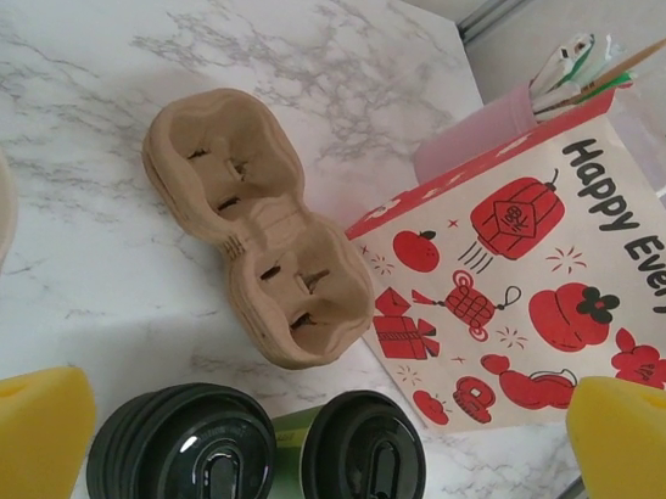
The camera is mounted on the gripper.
Distance between the coffee at (363, 463) and the point at (572, 342) please
Give it in millimeters.
172mm

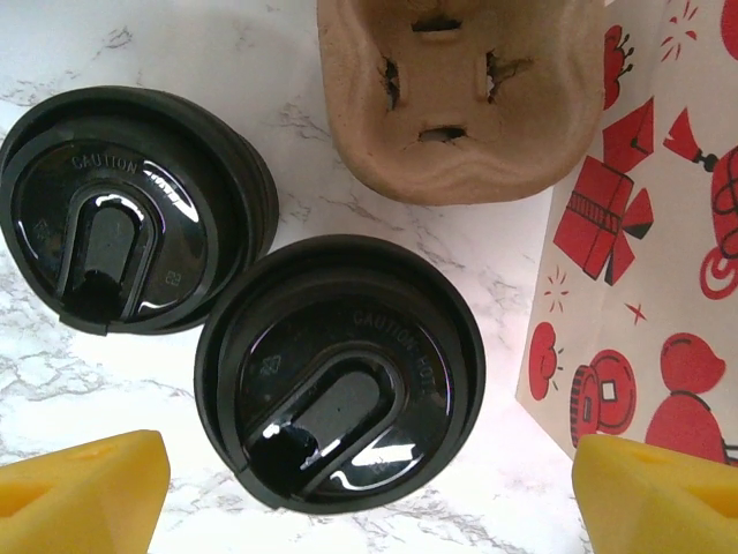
Distance between the point at (642, 477) and the marble table at (45, 346) please
Give it in millimeters.
270mm

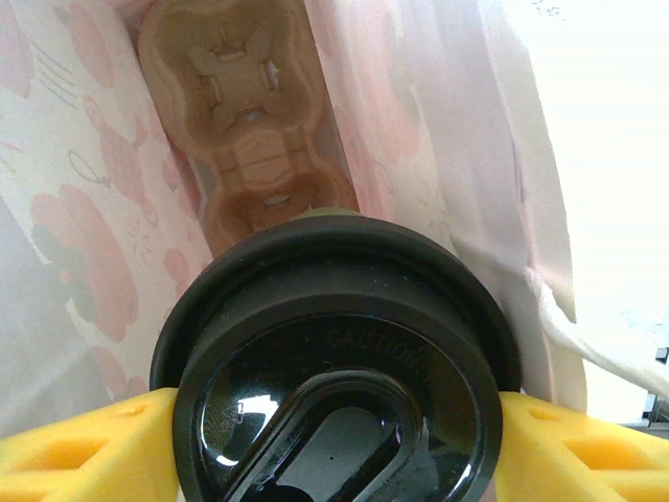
Distance between the point at (365, 287) and the takeout coffee at (340, 387) please
Give it in millimeters.
19mm

